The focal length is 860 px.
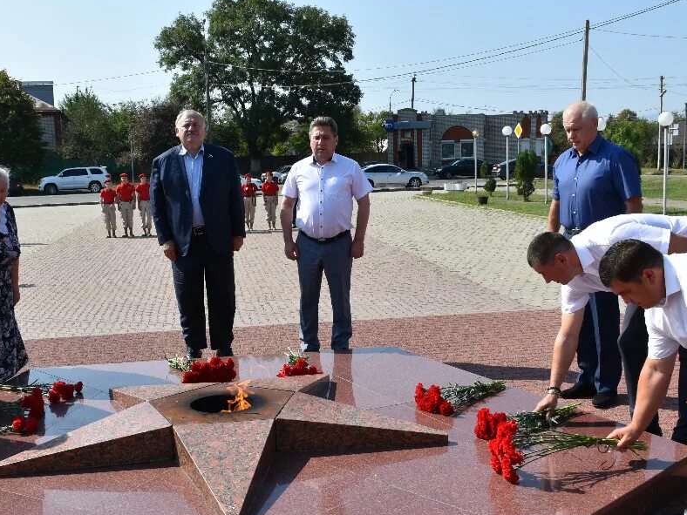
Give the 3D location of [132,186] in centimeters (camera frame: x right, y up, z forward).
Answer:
(-505, 169, 2052)

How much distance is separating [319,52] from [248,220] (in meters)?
35.6

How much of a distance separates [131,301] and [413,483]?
309 inches

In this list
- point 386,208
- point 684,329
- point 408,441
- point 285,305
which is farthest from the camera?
point 386,208

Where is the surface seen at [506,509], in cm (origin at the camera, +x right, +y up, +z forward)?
(65, -100, 341)

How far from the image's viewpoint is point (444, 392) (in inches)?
192

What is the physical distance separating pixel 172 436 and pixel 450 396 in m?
1.66

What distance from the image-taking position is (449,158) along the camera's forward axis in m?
59.6

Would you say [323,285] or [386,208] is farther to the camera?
[386,208]

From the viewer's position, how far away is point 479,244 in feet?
55.3

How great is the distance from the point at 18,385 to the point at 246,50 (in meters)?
51.4

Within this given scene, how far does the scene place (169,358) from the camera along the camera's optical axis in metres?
6.16

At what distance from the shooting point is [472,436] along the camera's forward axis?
4.24 m

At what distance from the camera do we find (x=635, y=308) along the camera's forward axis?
468cm

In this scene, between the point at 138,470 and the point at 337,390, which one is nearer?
the point at 138,470

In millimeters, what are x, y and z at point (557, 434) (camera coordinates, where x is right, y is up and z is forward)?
(1003, -832, 4074)

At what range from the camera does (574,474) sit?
3788 millimetres

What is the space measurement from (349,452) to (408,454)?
0.90 feet

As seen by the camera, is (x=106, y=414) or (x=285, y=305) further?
(x=285, y=305)

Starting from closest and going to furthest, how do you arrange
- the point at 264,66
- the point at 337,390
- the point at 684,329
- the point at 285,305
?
1. the point at 684,329
2. the point at 337,390
3. the point at 285,305
4. the point at 264,66

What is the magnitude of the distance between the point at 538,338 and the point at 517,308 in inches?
71.2

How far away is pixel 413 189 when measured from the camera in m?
40.8

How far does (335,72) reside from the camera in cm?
5517
